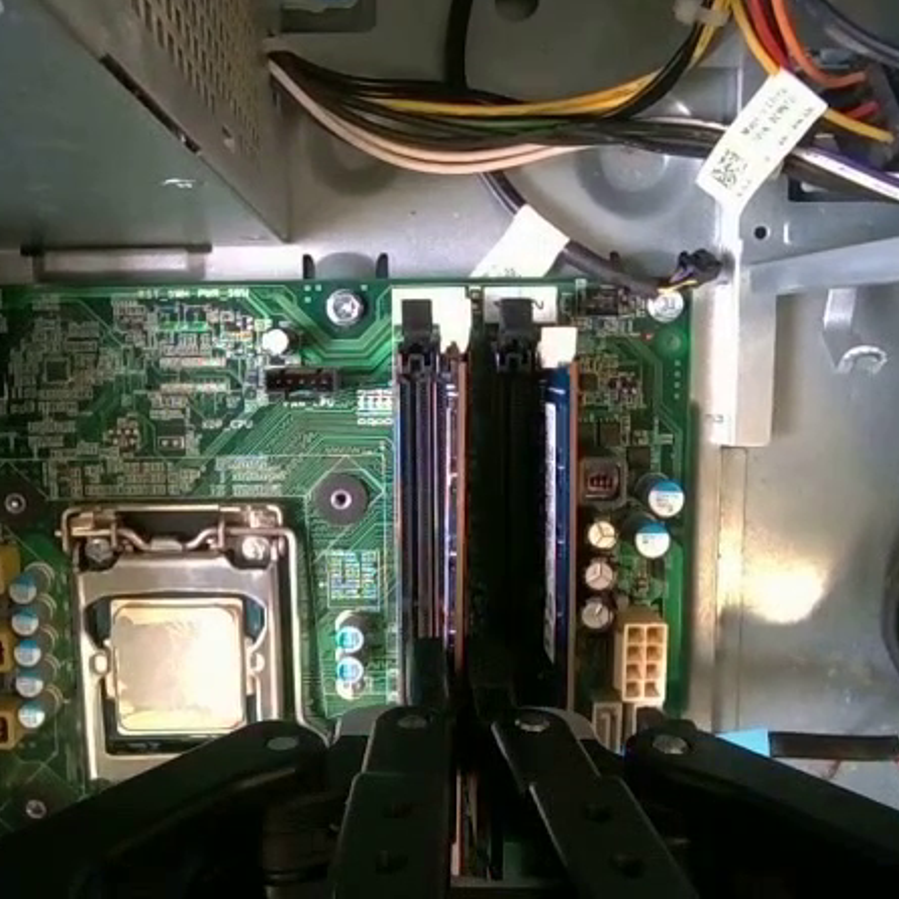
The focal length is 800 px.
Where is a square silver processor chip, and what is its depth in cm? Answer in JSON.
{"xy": [178, 671], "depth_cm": 18.3}
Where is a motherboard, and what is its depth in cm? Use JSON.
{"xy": [79, 530], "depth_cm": 18.0}
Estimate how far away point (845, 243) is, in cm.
18.4
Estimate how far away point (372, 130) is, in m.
0.166
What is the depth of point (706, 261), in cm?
17.7
